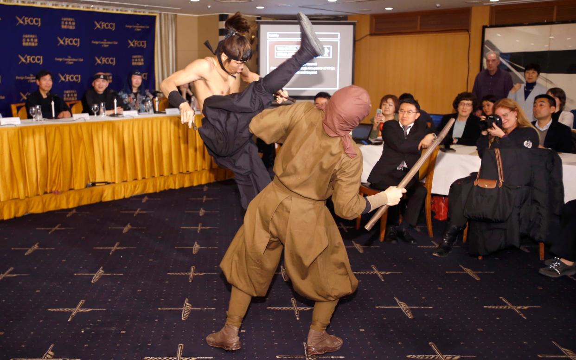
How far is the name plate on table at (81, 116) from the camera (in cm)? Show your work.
Endpoints: (72, 116), (90, 116)
Physical span ≈ 18.3 cm
Span in pixels = 90 − 72 = 18 px
Focal length ≈ 530 px
Distance = focal length × physical span ÷ span in pixels = 530 × 18.3 ÷ 18 = 538.8 cm
